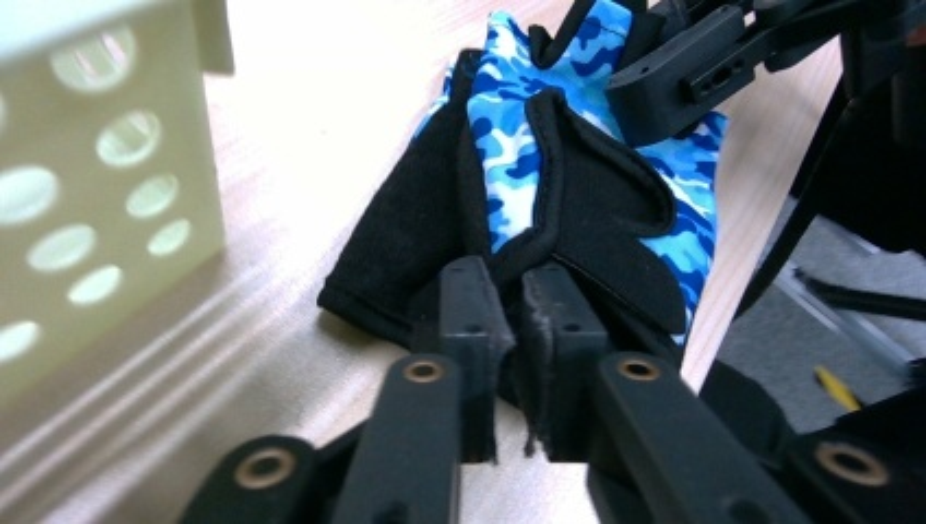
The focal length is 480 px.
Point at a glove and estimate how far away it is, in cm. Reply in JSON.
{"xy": [592, 204], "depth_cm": 12.7}
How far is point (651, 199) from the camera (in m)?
0.141
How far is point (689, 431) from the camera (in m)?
0.055
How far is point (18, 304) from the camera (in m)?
0.074
